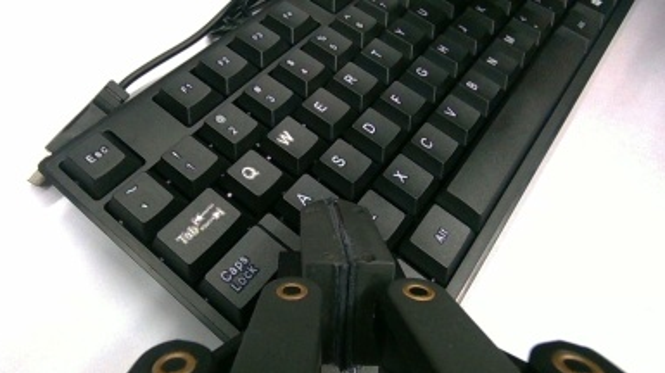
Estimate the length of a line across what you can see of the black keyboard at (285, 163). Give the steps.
Real size ≈ 18.6 cm
Edge pixels: (73, 200), (565, 115)
Size in the image = √((565 − 73)² + (200 − 115)²) = 499 px
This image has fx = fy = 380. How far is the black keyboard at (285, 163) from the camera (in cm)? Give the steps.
Distance from the camera = focal length × real size / size in the image = 380 × 18.6 / 499 = 14.2 cm
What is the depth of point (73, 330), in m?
0.113
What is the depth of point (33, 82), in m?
0.158
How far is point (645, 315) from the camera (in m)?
0.130
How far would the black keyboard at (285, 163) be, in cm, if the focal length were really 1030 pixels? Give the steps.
Distance from the camera = focal length × real size / size in the image = 1030 × 18.6 / 499 = 38.4 cm
